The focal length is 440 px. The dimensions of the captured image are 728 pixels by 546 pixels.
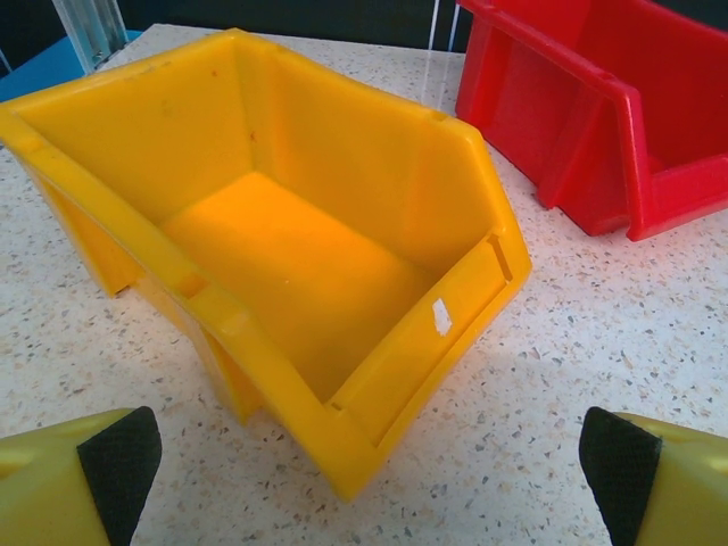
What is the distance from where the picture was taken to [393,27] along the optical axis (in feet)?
1.327

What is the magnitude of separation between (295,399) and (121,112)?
151 millimetres

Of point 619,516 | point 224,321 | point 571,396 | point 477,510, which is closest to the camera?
point 619,516

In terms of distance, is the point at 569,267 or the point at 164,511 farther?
the point at 569,267

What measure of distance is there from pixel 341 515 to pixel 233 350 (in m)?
0.079

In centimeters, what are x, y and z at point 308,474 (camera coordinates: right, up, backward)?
(-1.9, -7.1, -15.5)

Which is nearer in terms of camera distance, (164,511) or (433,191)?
(164,511)

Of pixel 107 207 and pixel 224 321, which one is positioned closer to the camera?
pixel 224 321

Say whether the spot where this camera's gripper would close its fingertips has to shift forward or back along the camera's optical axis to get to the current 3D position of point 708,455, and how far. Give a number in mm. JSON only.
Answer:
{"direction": "back", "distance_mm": 25}

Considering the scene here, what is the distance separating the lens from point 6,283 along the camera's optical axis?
0.205 meters

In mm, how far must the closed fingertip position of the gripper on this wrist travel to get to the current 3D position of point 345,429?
33

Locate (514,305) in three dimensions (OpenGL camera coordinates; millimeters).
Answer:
(72, -16, -210)

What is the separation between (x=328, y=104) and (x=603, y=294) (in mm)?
161

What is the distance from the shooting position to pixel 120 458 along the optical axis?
80 mm

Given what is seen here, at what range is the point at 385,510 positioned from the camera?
0.148 m

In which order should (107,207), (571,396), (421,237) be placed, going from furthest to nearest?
(421,237) → (571,396) → (107,207)

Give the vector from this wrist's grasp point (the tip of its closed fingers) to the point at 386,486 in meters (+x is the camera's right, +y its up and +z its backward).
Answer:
(0.006, -0.040, -0.061)

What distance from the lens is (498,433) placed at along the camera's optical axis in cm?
16.8

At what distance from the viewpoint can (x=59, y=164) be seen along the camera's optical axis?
140mm

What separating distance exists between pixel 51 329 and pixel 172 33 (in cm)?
33.1

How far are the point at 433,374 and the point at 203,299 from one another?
0.261 ft

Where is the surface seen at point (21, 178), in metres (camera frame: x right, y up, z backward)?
(-0.201, 0.055, -0.257)

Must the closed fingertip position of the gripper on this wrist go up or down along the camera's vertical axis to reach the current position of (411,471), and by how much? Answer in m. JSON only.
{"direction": "down", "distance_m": 0.037}

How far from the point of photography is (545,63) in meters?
0.232

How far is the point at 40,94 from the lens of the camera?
0.164 m

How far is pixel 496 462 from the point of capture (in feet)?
0.528

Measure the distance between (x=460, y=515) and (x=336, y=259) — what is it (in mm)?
124
